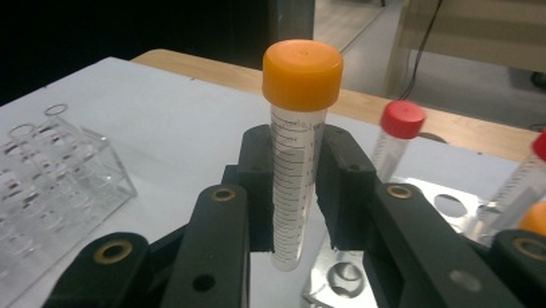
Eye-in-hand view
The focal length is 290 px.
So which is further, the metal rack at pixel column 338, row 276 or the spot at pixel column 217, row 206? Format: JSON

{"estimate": "metal rack at pixel column 338, row 276"}

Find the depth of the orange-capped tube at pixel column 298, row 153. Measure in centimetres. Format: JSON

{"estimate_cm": 8.0}

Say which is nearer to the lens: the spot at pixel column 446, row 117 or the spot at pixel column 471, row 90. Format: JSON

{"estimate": "spot at pixel column 446, row 117"}

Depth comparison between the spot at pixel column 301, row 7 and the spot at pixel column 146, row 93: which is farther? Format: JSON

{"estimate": "spot at pixel column 301, row 7"}

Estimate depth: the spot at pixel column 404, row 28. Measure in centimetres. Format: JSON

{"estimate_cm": 131.5}

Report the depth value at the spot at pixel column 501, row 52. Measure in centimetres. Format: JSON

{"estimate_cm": 119.5}

